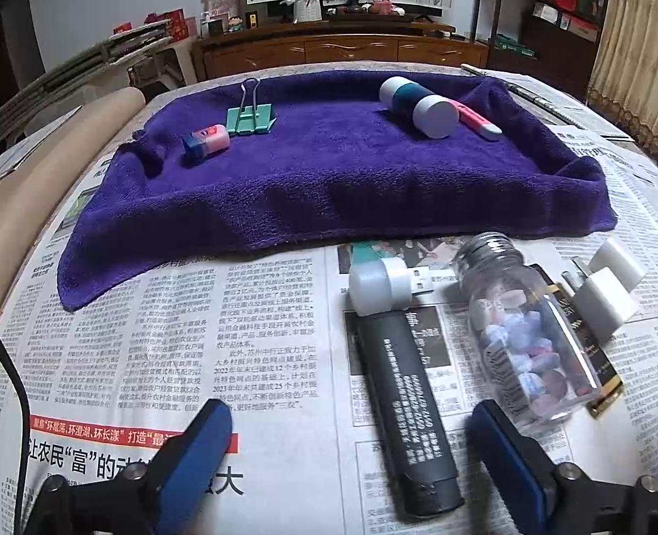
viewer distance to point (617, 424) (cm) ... 9
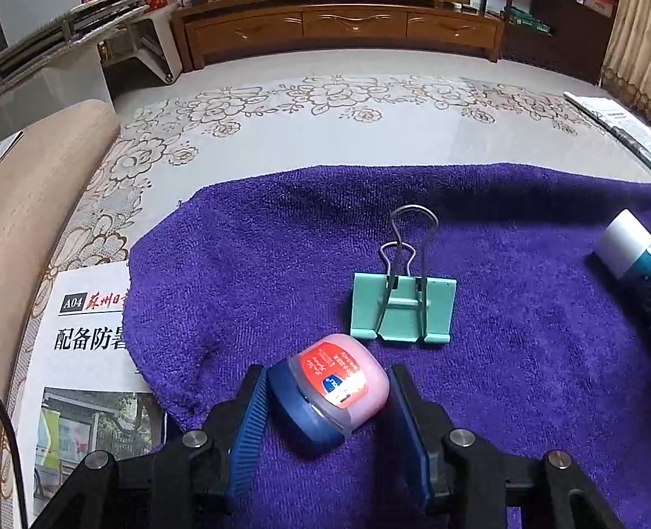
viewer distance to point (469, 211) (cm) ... 17
